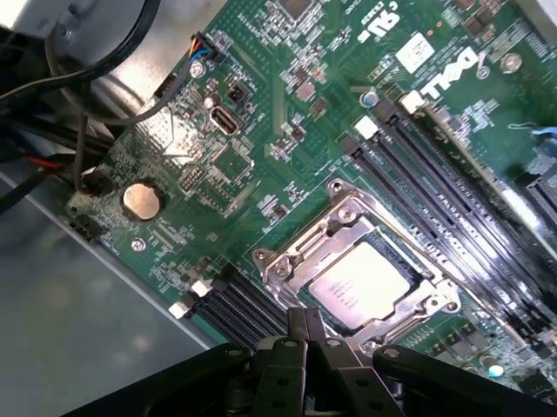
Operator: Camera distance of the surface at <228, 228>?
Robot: 18.8 centimeters
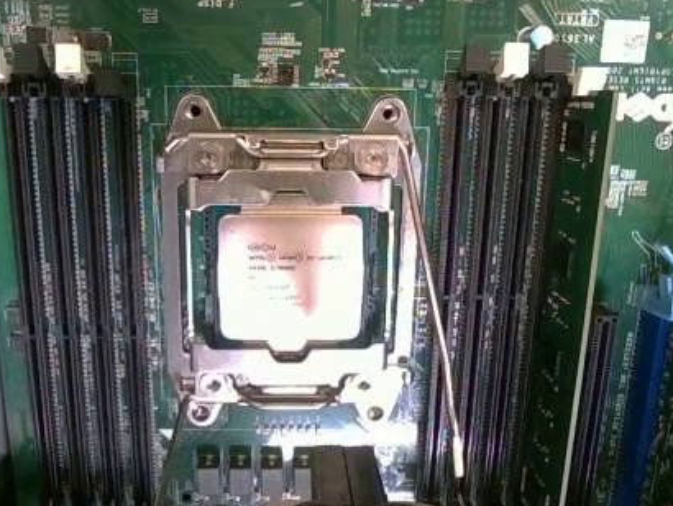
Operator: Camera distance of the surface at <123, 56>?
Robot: 17.9 centimeters
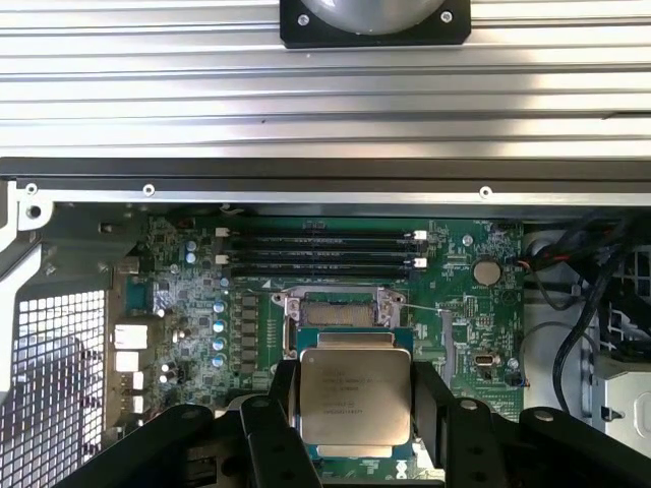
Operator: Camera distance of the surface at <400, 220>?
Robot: 31.2 centimeters
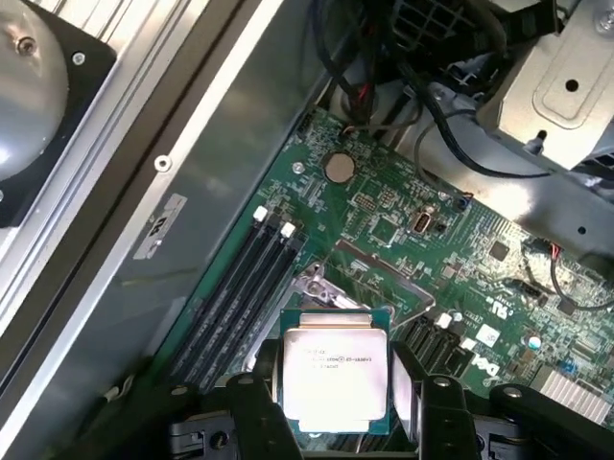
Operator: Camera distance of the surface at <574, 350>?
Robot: 25.4 centimeters
